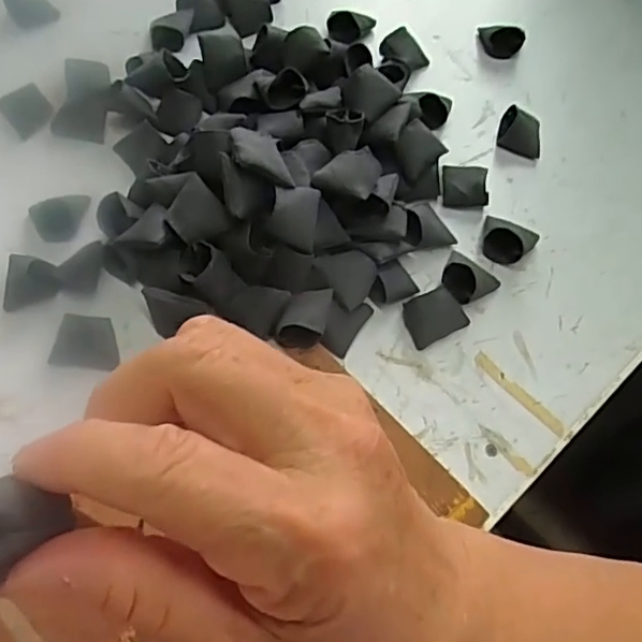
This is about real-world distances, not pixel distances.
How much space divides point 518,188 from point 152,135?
0.965ft

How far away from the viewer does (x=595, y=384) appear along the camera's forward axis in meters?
0.43

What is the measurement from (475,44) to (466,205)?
0.19m

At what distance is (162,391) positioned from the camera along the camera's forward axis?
136 millimetres

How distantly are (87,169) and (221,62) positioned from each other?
13.9 centimetres

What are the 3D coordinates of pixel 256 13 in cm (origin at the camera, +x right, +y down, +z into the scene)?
(-6.0, -28.3, 56.9)

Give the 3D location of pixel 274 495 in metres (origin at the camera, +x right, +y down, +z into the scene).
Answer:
(-0.009, 0.034, 0.121)

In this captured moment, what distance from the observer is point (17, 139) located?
1.638ft

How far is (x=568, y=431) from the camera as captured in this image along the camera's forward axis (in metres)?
0.41

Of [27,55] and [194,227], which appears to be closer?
[194,227]

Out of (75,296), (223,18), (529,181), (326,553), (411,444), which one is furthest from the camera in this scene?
(223,18)

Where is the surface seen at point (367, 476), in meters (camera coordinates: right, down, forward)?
(0.010, 0.033, 0.132)

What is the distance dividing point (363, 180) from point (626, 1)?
42.2cm

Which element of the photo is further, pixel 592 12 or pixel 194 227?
pixel 592 12

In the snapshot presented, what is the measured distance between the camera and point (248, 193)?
39.8 cm

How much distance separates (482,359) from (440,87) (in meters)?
0.27

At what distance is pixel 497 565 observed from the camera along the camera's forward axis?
0.18 meters

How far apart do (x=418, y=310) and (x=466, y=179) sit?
12.7 centimetres

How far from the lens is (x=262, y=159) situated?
39.2cm

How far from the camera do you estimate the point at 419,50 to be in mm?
554

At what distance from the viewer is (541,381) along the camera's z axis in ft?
1.41

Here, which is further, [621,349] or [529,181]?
[529,181]

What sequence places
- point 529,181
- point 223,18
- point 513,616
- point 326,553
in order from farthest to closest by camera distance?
point 223,18, point 529,181, point 513,616, point 326,553
